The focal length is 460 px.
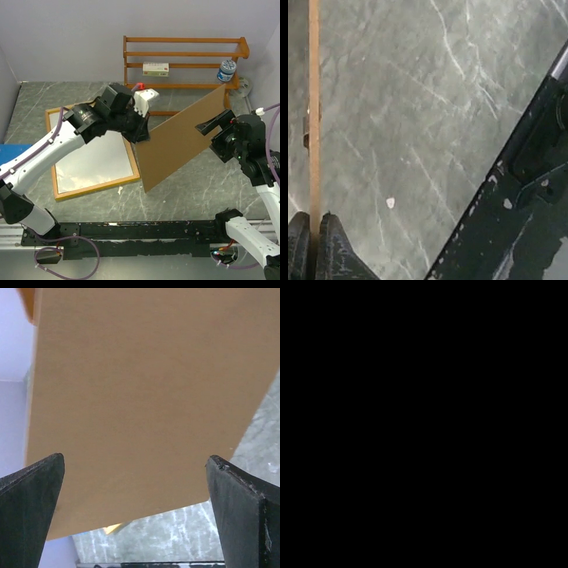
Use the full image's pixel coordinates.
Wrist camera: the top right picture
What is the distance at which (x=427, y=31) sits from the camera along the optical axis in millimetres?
474

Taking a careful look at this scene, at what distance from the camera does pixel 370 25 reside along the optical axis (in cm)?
44.7

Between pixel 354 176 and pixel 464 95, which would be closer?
pixel 354 176

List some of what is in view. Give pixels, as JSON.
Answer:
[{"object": "board", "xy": [313, 70]}]

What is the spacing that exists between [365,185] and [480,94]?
6.19 inches

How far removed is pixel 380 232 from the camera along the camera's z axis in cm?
43.6

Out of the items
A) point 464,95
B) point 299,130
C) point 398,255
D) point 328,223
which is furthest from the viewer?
point 464,95

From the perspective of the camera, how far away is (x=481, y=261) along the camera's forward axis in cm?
48.2

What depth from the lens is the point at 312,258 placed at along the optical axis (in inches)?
4.01

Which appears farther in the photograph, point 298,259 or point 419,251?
point 419,251

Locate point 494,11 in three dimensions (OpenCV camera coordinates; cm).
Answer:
(6.7, -13.5, 51.2)

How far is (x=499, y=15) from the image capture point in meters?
0.514

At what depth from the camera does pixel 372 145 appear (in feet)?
1.439

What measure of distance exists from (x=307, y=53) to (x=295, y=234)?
1.082 feet

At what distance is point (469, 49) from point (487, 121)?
77 mm

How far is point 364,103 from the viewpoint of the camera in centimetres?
43.8

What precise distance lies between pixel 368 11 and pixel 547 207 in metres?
0.280

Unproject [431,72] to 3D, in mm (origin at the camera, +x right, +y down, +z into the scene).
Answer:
(1, -67, 473)
